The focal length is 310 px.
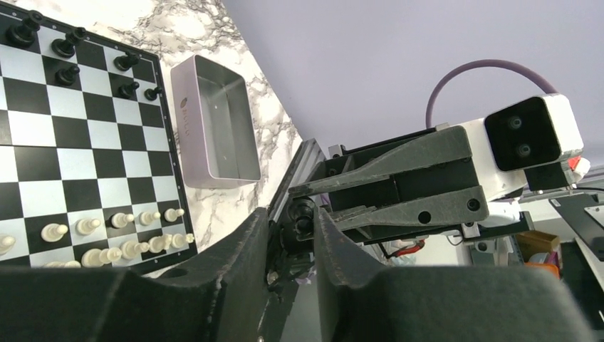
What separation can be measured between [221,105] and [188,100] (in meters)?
0.10

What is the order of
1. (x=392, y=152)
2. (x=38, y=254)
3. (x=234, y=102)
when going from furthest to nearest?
(x=234, y=102)
(x=38, y=254)
(x=392, y=152)

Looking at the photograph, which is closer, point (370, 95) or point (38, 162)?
point (38, 162)

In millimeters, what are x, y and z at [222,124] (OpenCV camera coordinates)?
(-142, -86, 530)

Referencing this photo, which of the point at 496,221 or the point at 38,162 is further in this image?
the point at 496,221

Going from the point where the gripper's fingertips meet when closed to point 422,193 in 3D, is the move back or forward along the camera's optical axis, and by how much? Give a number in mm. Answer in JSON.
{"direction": "forward", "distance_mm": 55}

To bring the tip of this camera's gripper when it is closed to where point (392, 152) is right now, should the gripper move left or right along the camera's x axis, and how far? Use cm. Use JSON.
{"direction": "right", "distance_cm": 6.0}

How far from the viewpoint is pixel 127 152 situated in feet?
1.16

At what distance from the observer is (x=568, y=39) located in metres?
0.56

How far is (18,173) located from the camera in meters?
0.26

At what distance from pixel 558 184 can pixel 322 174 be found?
0.484 ft

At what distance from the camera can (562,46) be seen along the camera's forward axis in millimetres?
565

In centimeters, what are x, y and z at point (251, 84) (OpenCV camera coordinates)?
(-11.1, -18.8, 64.4)

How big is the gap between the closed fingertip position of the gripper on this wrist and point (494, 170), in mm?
148

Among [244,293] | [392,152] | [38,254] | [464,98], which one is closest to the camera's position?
[244,293]

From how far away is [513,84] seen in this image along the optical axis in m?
0.63

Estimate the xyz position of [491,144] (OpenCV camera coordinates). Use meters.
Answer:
(0.127, -0.020, 0.209)

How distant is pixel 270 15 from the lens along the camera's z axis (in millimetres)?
654

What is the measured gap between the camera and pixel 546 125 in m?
0.18

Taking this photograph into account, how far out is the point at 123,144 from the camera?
0.35 meters

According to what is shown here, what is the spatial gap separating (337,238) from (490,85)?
2.267 feet

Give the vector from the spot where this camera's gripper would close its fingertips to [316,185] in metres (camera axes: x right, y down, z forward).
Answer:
(0.013, -0.013, 0.012)

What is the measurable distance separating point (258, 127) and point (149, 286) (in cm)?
60.2

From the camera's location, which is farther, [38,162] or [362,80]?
[362,80]

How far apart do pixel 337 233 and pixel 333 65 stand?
643 millimetres

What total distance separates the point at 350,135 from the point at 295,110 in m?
0.16

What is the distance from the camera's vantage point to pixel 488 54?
60.6 cm
